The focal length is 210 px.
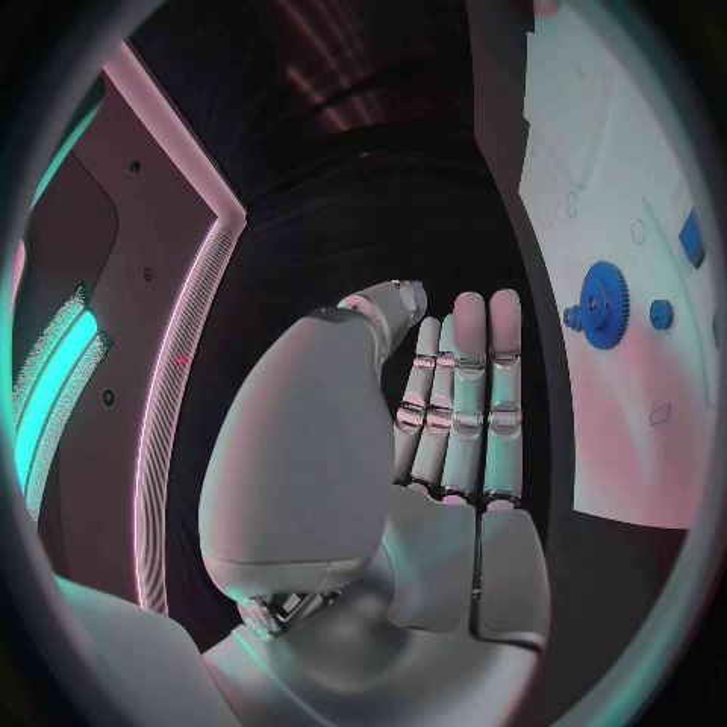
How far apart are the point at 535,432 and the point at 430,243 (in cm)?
62.0

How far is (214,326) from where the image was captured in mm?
1085

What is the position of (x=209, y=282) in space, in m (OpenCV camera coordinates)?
(-1.105, -0.461, 1.162)

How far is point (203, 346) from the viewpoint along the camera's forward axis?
3.550 ft

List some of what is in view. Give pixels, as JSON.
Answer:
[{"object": "gear", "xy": [605, 303]}, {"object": "board", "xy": [606, 137]}]

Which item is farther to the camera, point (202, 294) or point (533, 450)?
point (202, 294)

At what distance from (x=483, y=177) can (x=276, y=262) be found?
108.4 cm

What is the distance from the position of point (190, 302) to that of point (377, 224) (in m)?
1.271

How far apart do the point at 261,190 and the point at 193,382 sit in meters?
1.234

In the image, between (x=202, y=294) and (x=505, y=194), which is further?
(x=202, y=294)

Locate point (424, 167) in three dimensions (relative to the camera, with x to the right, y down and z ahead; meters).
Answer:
(0.288, -0.776, 0.813)

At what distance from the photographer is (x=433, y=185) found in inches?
30.19

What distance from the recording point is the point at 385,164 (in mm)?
908

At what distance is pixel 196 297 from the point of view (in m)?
1.092

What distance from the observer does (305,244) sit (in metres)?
0.945

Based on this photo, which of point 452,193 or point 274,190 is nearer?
point 452,193

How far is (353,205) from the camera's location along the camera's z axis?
899 millimetres

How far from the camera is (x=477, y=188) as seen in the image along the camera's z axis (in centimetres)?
68.9
